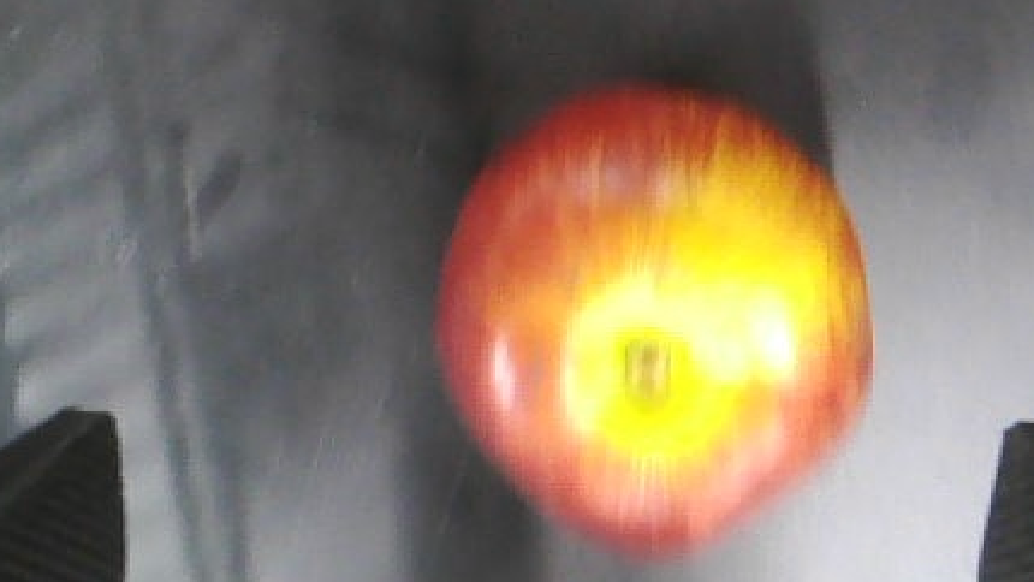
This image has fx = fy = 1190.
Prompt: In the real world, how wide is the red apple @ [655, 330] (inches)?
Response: ~2.8 inches

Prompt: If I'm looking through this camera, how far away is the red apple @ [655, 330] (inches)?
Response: ~7.0 inches

